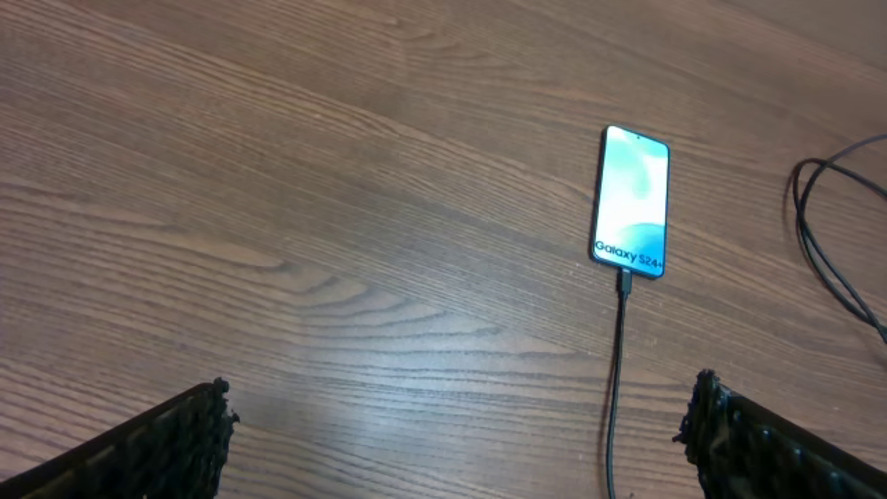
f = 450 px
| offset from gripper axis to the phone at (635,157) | 7.8 inches to the right / 1.8 inches down |
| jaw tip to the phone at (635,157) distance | 17.3 inches |
